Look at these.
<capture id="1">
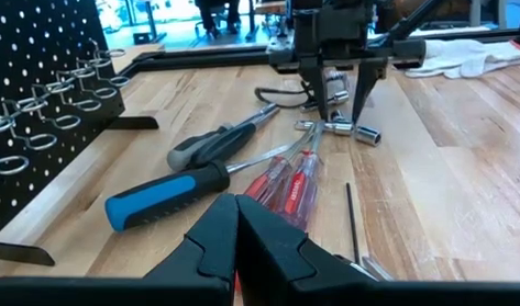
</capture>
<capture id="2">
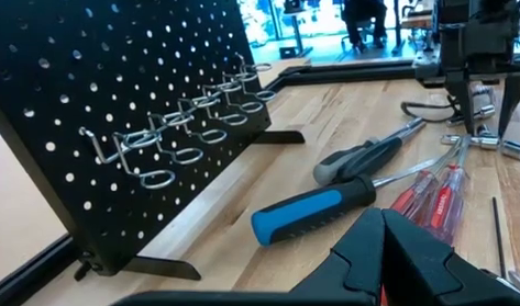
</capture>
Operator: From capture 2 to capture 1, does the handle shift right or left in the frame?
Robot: left
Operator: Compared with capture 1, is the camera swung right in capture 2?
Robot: no
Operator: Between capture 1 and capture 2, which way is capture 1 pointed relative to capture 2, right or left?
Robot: right
